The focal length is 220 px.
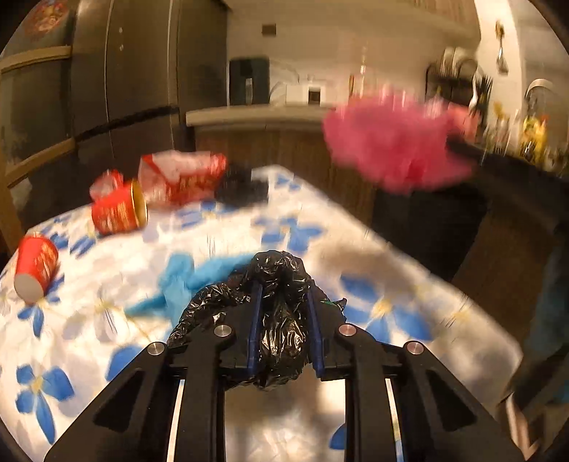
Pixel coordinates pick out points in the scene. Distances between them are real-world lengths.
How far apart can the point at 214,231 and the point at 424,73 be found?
1632 mm

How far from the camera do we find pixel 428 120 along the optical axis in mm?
127

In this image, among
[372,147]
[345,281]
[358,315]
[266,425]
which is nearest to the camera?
[266,425]

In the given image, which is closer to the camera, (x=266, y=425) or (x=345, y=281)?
(x=266, y=425)

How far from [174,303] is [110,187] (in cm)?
29.6

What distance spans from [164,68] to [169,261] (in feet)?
2.641

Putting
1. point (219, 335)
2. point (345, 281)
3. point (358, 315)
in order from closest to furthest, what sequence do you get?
point (219, 335) < point (358, 315) < point (345, 281)

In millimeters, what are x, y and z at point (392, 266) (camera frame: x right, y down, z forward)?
(131, 43, 247)

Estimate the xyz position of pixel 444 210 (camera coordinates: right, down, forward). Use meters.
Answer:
(0.217, -0.029, 0.247)

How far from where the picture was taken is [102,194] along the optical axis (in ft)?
0.985

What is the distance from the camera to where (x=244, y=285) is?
0.392ft

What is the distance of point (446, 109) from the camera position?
0.117m

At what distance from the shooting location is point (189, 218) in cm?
31.8

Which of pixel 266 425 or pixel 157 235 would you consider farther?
pixel 157 235

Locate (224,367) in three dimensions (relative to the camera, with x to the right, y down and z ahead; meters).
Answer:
(-0.019, 0.044, 0.061)

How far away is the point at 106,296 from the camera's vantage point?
178mm

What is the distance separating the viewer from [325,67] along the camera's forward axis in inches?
42.64

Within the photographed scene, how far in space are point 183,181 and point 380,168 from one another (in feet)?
0.968

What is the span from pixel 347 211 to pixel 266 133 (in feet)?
1.622

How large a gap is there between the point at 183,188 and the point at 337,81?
4.123 feet

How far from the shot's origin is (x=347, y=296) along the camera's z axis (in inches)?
8.08

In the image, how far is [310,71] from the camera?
1.103 meters
